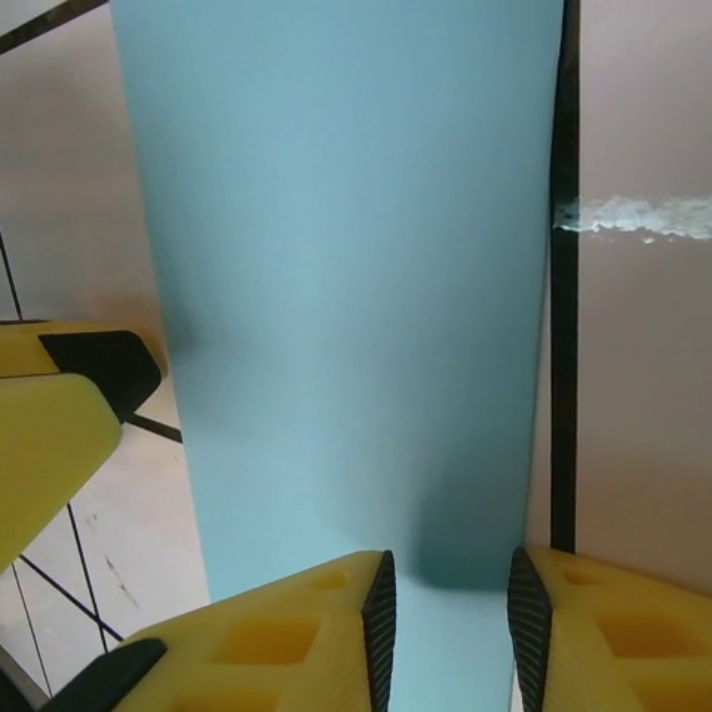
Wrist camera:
(1) Compute the up-down displacement of the blue sheet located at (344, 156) from the gripper's pointing axis in the gripper frame. Give it in centimeters.
Solution: up by 6.0 cm
(2) Is the blue sheet to the gripper's left or to its right?
Solution: left
(3) How much reach is still needed along the approach axis to get level with the blue sheet (centimeters)?
Solution: roughly 3.0 cm
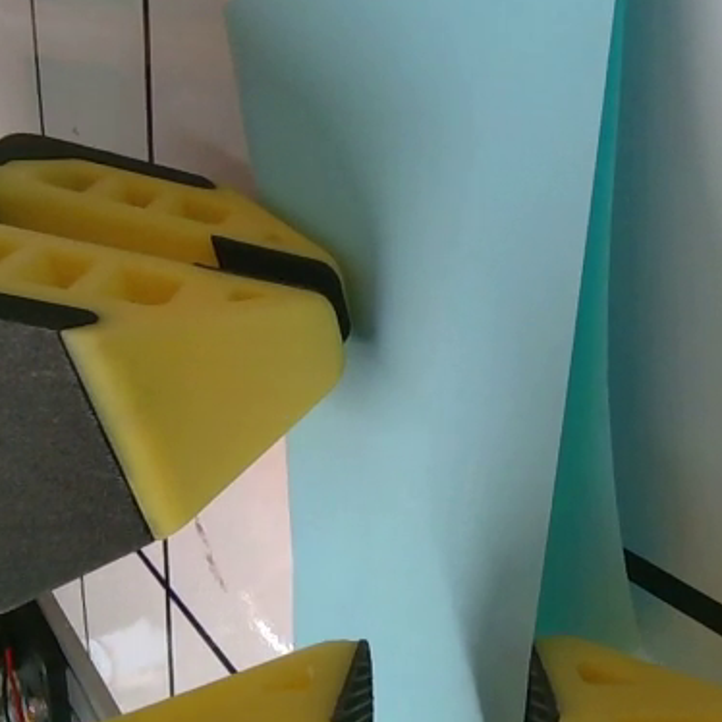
(4) Compute the up-down displacement of the pale blue sheet located at (421, 64) from the gripper's pointing axis in the gripper frame. Give it in centimeters.
Solution: up by 6.6 cm
(5) How much reach is still needed along the approach axis to get level with the pale blue sheet located at (421, 64) (centimeters)?
Solution: roughly 5.4 cm
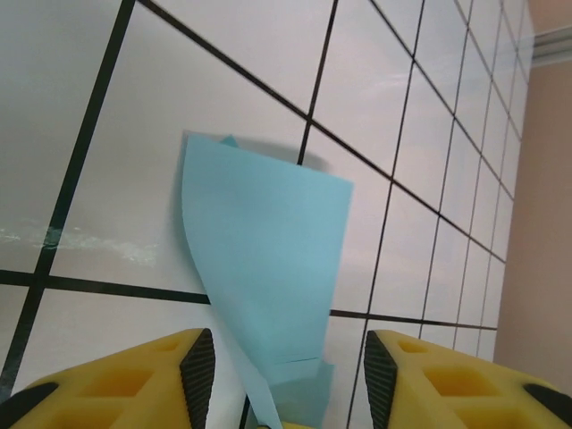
(6) How much reach is still needed along the approach axis to get level with the paper located at (264, 218) (centimeters)?
Solution: roughly 7.9 cm
